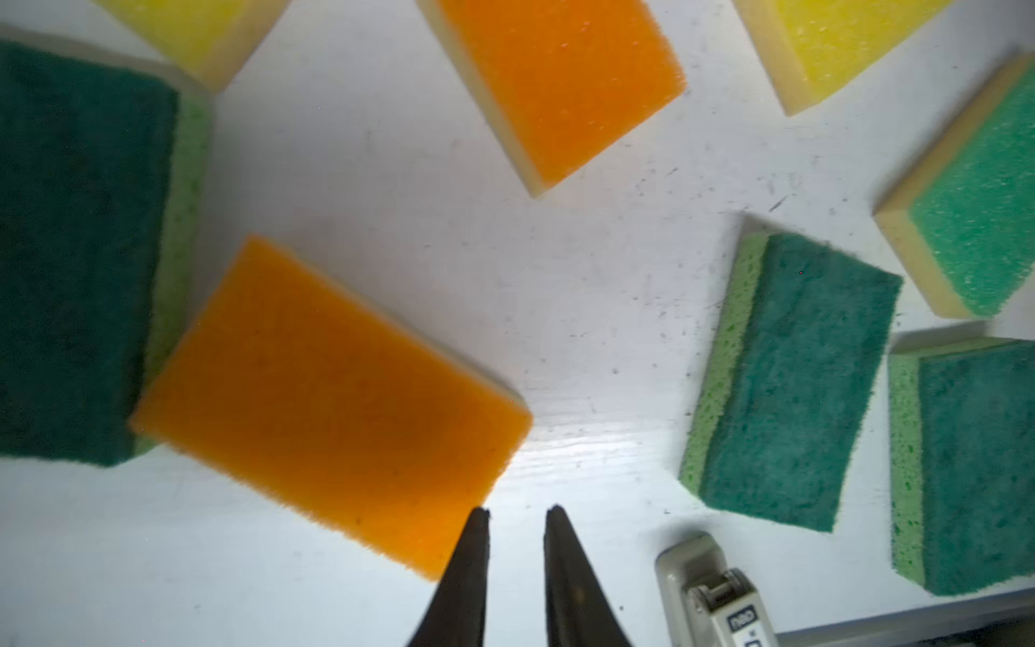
Prompt: What's the biggest dimension of the dark green sponge near x=810, y=304? Use cm.
Response: At full length, the dark green sponge near x=810, y=304 measures close to 11.2 cm.

Prompt: the dark green sponge near x=810, y=304 broader than 13 cm
(Y/N)
Response: N

Prompt: Q: distance between the dark green sponge near x=810, y=304 and the orange sponge near x=296, y=392? Use cm.
Response: The actual distance between the dark green sponge near x=810, y=304 and the orange sponge near x=296, y=392 is close to 20.3 cm.

Prompt: closer one? the orange sponge near x=296, y=392 / the dark green sponge near x=810, y=304
Response: From the camera's viewpoint, the closer of the orange sponge near x=296, y=392 and the dark green sponge near x=810, y=304 is the orange sponge.

